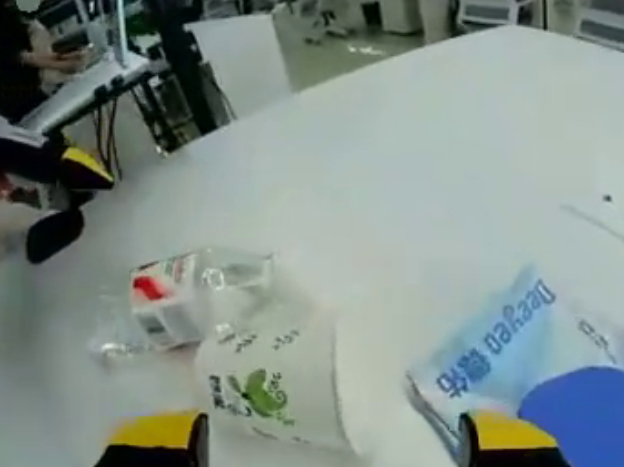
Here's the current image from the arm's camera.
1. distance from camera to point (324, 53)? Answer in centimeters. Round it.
366 cm from the camera.
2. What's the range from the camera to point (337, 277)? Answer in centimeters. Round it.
Looks like 27 cm.
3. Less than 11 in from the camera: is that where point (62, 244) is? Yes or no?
no
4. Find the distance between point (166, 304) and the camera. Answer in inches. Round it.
About 9 in from the camera.
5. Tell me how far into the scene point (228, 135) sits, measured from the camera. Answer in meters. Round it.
It's roughly 0.53 m from the lens.
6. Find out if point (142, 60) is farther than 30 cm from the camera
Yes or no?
yes
